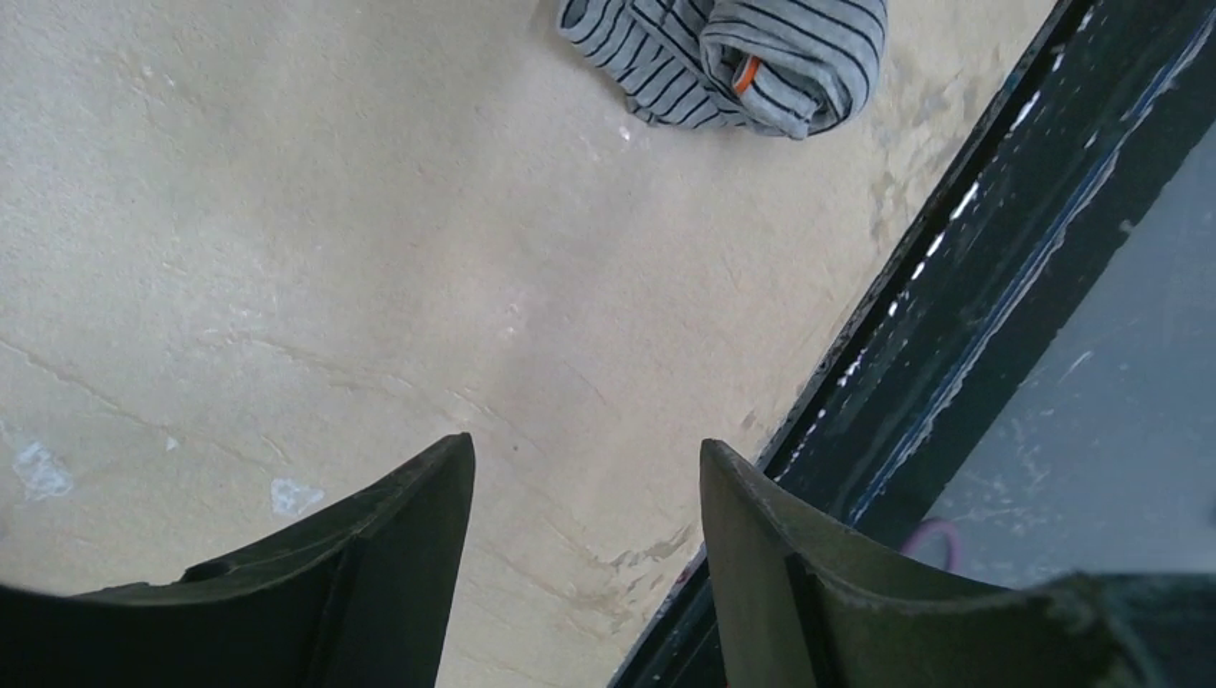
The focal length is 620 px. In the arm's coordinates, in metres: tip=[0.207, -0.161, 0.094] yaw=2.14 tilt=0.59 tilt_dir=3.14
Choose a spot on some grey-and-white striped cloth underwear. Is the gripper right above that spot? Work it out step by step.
Grey-and-white striped cloth underwear: at (762, 65)
Where the gripper would land: (511, 332)
Error right in the picture ≈ 0.068 m
Error up in the picture ≈ 0.089 m
Picture right, in the arm's axes = (cos(yaw), sin(yaw)) = (cos(2.14), sin(2.14)) = (-0.539, 0.842)
Picture up, in the arm's axes = (-sin(yaw), cos(yaw)) = (-0.842, -0.539)
Move = error right × picture right + error up × picture up = 0.068 × (-0.539, 0.842) + 0.089 × (-0.842, -0.539) = (-0.112, 0.009) m
Goal = tip + move = (0.207, -0.161) + (-0.112, 0.009) = (0.095, -0.152) m
Distance to move = √((-0.112)² + 0.009²) = 0.112 m
Lined up (within 0.02 m)? 0.112 ≥ 0.02, so no
